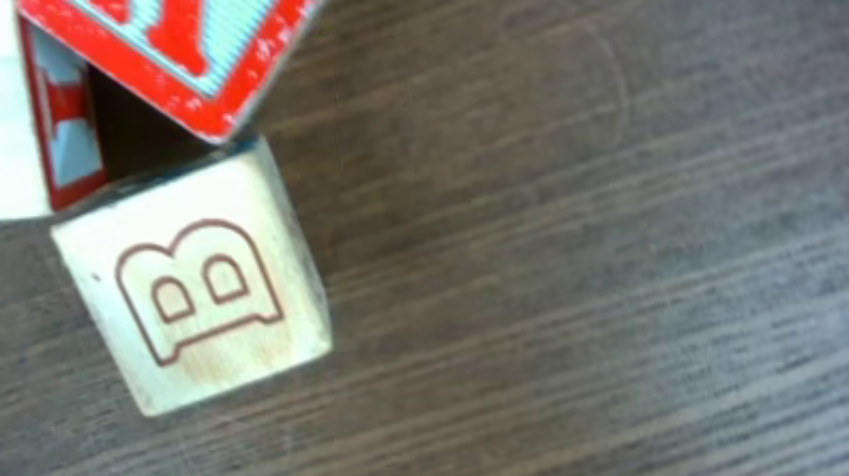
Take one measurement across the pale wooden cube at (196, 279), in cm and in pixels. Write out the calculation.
True size ~ 3.0 cm
Edge pixels: (157, 182), (240, 384)
Size in pixels = sqrt((240 - 157)**2 + (384 - 182)**2) = 218 px
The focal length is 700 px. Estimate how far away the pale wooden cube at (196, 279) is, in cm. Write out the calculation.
Depth = focal length * true size / size in pixels = 700 * 3.0 / 218 = 9.6 cm
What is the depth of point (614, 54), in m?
0.116
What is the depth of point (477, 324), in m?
0.129
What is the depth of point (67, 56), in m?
0.100
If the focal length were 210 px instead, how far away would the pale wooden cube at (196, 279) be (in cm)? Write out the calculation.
Depth = focal length * true size / size in pixels = 210 * 3.0 / 218 = 2.9 cm
